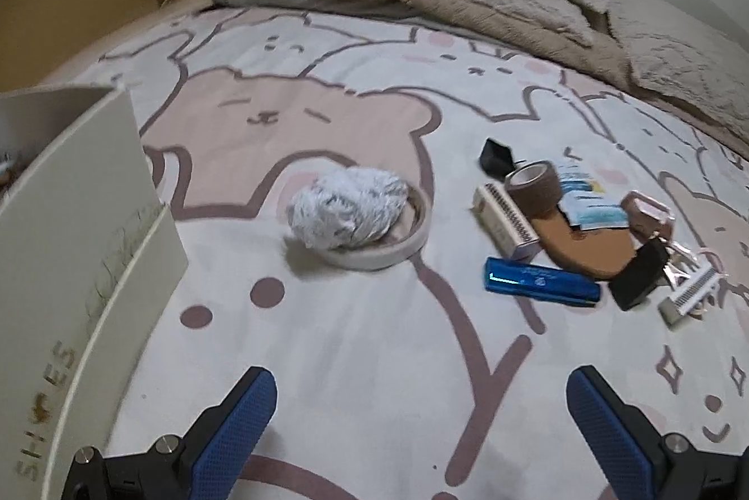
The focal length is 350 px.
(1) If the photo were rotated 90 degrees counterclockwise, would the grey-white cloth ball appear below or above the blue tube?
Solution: below
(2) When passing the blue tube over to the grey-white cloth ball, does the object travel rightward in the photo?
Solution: no
